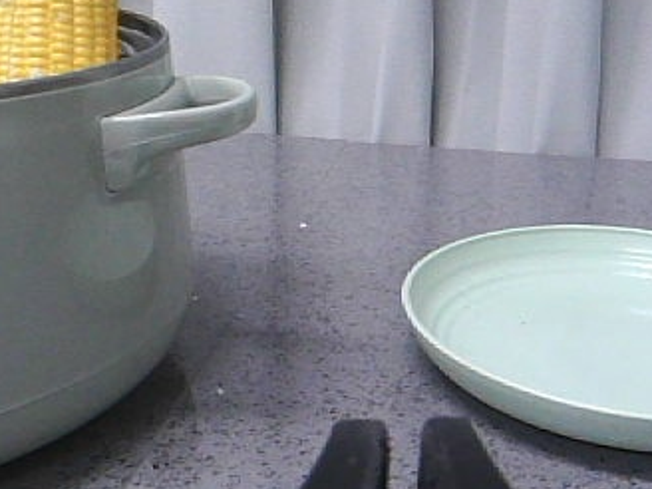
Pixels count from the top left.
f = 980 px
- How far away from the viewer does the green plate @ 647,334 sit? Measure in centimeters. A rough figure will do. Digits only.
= 44
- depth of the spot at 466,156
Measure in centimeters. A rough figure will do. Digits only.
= 75
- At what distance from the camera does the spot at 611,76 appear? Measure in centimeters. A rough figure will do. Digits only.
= 74
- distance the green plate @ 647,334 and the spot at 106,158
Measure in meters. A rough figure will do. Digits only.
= 0.25
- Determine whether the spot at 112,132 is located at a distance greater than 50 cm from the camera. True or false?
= False
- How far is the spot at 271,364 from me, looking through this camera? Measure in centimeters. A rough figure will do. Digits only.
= 42
